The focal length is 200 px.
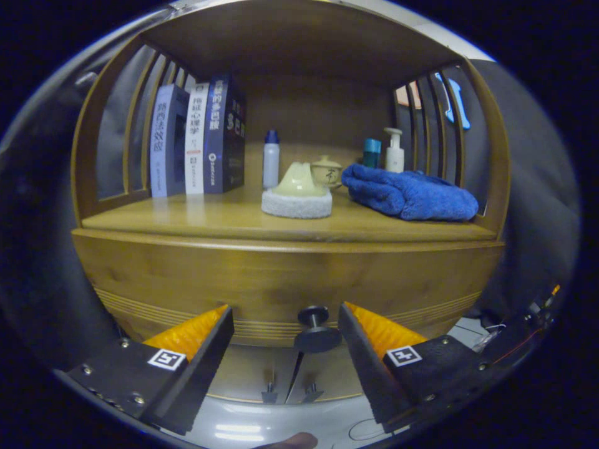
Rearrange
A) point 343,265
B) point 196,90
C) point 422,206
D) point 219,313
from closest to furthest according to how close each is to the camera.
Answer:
point 219,313 < point 343,265 < point 422,206 < point 196,90

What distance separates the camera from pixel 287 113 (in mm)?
431

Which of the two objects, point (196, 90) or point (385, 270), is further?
point (196, 90)

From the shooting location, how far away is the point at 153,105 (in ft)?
0.71

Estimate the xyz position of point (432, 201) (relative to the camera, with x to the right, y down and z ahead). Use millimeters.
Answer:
(156, -33, 202)

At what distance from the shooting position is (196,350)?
75 mm

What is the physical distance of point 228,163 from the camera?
0.33 meters

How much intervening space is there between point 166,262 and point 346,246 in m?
0.15

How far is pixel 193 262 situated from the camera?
14.1 cm

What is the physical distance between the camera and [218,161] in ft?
0.98

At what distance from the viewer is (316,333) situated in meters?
0.13

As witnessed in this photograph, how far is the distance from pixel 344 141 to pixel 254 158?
23.1 cm

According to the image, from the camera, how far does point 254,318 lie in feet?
0.53

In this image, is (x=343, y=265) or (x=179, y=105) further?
(x=179, y=105)

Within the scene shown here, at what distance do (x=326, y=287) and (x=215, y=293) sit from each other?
0.302 feet

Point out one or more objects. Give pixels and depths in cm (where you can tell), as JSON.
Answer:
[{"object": "small teacup", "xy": [326, 171], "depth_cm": 38.2}, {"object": "folded blue towel", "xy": [410, 193], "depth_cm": 20.2}, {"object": "dark round knob", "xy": [314, 327]}, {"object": "blue cap", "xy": [271, 136], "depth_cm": 36.3}, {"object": "white sponge", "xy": [297, 202], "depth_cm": 19.1}]

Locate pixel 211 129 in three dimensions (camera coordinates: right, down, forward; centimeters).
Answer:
(-14.0, -18.1, 27.8)

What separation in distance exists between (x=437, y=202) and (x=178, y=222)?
279 mm
